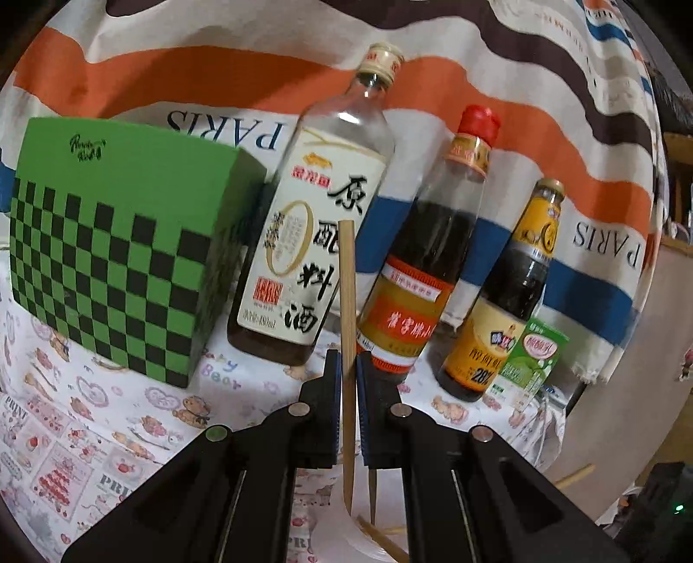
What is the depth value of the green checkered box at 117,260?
Close to 92 millimetres.
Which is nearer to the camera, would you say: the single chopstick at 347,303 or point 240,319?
The single chopstick at 347,303, it seems.
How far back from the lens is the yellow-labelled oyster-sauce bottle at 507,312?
About 212 millimetres from the camera.
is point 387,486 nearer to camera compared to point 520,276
yes
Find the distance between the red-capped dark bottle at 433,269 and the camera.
Roughly 192 millimetres from the viewpoint.
